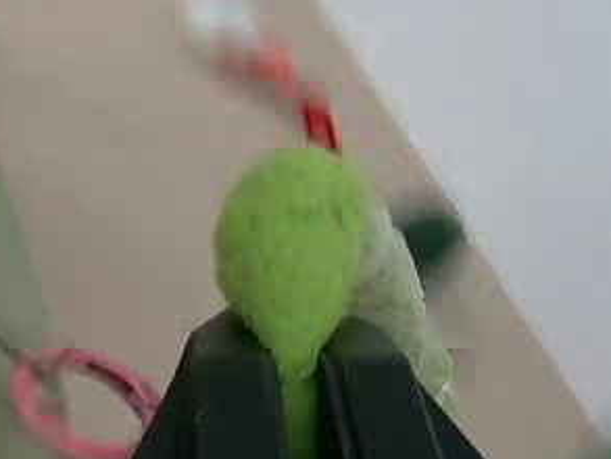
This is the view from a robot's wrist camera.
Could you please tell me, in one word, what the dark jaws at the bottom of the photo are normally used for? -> Gripping
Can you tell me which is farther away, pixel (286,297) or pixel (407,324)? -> Pixel (407,324).
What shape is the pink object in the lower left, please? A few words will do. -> A round, open ring
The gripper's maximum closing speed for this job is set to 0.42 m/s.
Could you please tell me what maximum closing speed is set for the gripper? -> 0.42 m/s
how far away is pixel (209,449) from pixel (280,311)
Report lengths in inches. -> Around 0.7 inches.
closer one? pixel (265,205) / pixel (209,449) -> Pixel (209,449).
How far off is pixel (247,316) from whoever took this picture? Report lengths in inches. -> Around 3.3 inches.
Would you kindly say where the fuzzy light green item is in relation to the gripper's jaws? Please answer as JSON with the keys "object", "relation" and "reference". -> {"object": "fuzzy light green item", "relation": "between", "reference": "gripper's jaws"}
